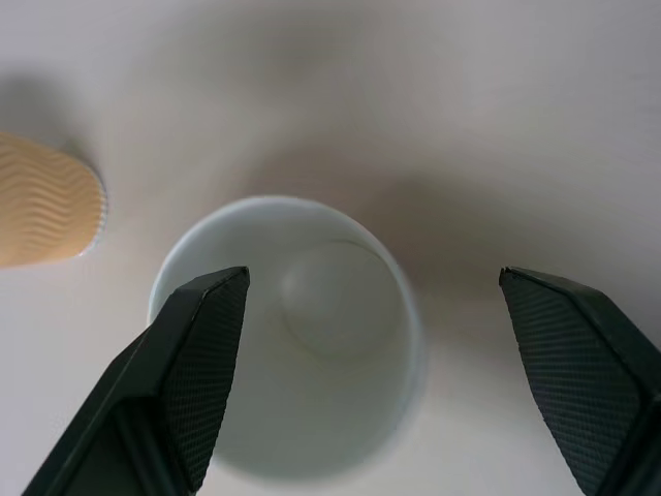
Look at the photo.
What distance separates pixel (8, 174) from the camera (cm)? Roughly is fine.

16

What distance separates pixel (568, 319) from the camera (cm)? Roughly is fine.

7

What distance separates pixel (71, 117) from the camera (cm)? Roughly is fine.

23

